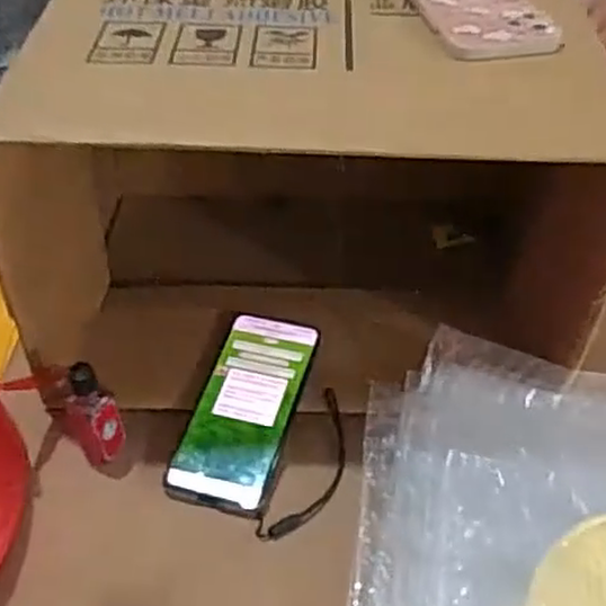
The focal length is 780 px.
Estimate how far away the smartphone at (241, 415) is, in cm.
59.9
